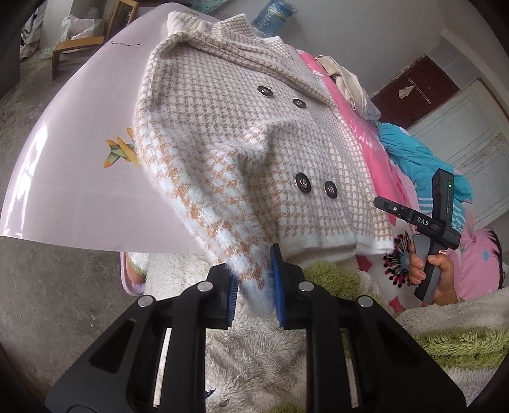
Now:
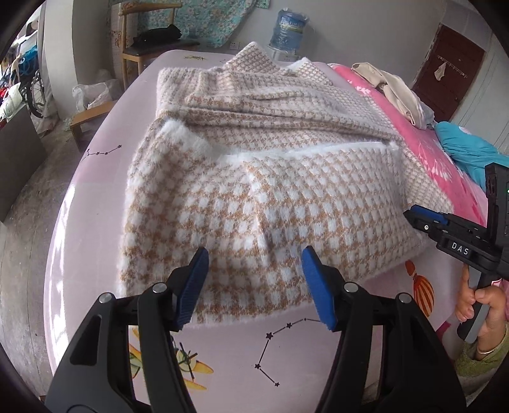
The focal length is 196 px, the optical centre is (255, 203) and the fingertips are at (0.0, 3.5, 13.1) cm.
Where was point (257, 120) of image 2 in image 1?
[232, 57]
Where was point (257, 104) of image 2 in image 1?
[236, 48]
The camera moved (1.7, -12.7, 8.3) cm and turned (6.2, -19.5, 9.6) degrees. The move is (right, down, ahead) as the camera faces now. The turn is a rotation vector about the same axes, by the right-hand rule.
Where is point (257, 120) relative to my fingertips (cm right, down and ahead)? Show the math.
Match in image 1: (232, 57)
Lens distortion: too large to triangulate
Depth by eye ~ 22.7 cm
Right of the camera ~ 0.2 cm
Down from the camera ~ -10.1 cm
From the fingertips = (right, down, depth) - fingertips = (0.2, -10.1, 22.7) - (0.0, 3.5, 13.1) = (0.2, -13.6, 9.6) cm
Between the fingers? no
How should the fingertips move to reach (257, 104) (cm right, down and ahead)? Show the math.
Match in image 1: (236, 48)
Lens distortion: too large to triangulate
Depth by eye ~ 22.8 cm
Right of the camera ~ 0.3 cm
Down from the camera ~ -12.7 cm
From the fingertips = (right, down, depth) - fingertips = (0.3, -12.7, 22.8) - (0.0, 3.5, 13.1) = (0.3, -16.2, 9.7) cm
Between the fingers? no
